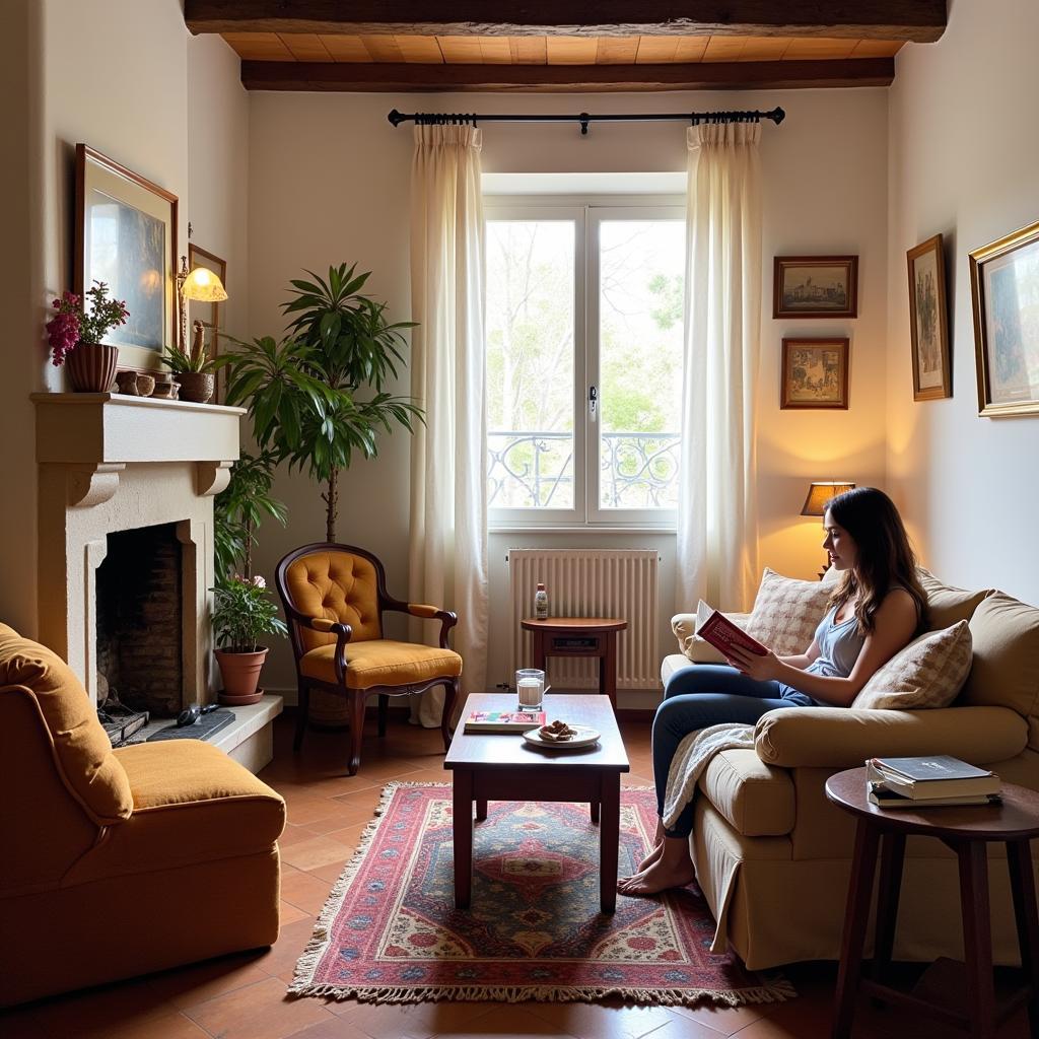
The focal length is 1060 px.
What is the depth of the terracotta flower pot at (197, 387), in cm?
391.2
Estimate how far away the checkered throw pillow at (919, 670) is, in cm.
277.3
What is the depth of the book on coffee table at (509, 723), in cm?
340.0
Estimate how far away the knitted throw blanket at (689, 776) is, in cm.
308.2
